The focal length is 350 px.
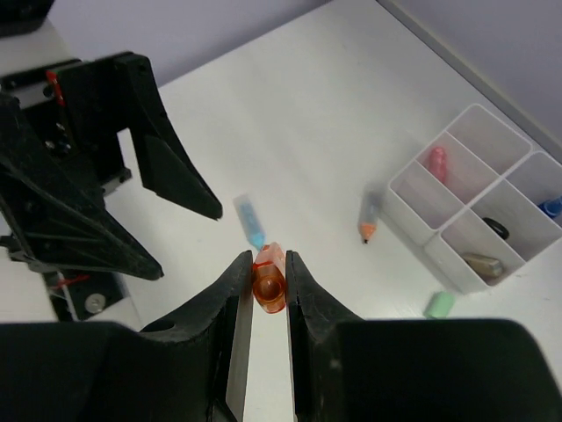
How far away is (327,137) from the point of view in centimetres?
60.8

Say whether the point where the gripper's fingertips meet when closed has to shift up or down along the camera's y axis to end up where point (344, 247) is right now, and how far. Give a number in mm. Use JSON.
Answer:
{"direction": "down", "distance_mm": 32}

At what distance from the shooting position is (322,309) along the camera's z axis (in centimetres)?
8.5

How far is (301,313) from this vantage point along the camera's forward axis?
8.2 cm

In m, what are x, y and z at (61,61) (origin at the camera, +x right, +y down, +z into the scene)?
(-0.131, -0.090, 0.203)

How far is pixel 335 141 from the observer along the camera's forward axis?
0.604m

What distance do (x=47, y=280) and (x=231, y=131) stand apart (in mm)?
390

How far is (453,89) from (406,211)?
0.987 feet

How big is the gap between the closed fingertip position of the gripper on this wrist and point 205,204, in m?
0.121

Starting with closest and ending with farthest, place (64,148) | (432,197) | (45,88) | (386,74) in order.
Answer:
1. (45,88)
2. (64,148)
3. (432,197)
4. (386,74)

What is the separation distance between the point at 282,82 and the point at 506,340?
0.684 meters

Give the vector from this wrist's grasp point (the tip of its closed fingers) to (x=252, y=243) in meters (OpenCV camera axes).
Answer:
(-0.042, 0.026, 0.389)

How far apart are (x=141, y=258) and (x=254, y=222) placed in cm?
35.1

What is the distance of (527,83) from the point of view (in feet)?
1.906

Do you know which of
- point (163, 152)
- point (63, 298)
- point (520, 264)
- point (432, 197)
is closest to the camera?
point (163, 152)

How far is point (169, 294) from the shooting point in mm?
520

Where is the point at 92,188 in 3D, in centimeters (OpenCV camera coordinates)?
(-12.8, -1.7, 23.3)

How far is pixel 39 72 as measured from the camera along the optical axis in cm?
19.2

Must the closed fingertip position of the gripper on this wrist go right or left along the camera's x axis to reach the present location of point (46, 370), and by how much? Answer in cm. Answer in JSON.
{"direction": "left", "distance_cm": 1.6}

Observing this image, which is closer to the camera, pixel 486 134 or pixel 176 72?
pixel 486 134

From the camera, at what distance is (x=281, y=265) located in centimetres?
14.1

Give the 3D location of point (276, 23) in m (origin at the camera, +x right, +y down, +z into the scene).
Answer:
(-0.014, -0.412, 0.747)

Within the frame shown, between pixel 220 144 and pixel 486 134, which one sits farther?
pixel 220 144

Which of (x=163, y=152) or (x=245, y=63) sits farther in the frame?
(x=245, y=63)

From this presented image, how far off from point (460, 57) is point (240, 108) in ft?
1.430

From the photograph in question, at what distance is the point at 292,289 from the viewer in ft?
0.330

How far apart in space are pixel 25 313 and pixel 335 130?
58.1cm
